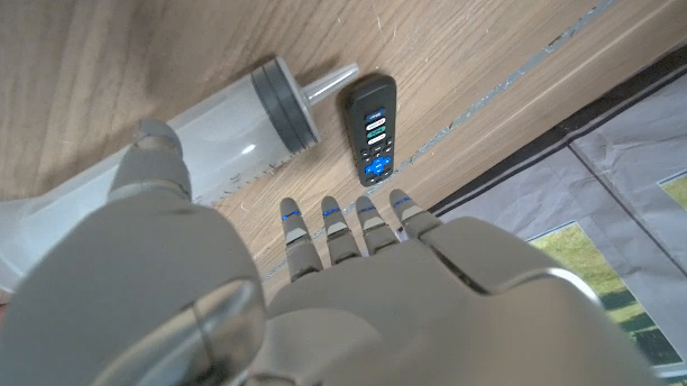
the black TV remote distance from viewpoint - 0.203 metres
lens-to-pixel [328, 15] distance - 0.142 metres
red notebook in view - no
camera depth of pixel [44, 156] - 0.138 metres
